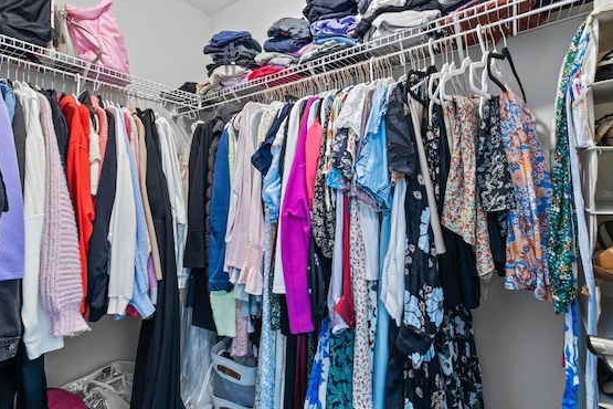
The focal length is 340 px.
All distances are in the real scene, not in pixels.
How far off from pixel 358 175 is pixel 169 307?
0.91 metres

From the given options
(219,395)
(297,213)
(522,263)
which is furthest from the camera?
(219,395)

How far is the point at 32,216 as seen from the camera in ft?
3.14

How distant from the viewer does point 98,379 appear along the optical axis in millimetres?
1607

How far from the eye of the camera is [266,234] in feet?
4.08

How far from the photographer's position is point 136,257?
121 centimetres

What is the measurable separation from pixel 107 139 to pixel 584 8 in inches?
65.5

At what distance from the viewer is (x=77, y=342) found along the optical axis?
1.61 meters

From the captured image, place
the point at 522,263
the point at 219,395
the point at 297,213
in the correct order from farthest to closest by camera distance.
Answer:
1. the point at 219,395
2. the point at 297,213
3. the point at 522,263

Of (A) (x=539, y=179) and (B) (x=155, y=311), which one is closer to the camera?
(A) (x=539, y=179)

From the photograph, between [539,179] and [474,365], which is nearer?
[539,179]

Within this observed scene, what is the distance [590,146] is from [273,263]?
95cm

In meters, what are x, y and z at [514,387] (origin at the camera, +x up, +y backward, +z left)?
(-0.65, -1.28, -0.74)

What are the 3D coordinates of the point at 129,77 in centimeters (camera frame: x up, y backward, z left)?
(60, -155, 84)

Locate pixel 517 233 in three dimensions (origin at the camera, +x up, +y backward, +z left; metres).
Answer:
(-0.07, -0.91, -0.54)

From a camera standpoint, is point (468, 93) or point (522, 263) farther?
point (468, 93)

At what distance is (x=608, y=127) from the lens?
881 mm

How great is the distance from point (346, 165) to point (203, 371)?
1293 mm

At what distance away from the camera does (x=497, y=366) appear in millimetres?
1304

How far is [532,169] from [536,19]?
577mm

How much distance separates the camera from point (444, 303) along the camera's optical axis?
1017 mm

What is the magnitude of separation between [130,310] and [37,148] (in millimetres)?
644

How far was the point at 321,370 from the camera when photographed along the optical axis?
1.14m
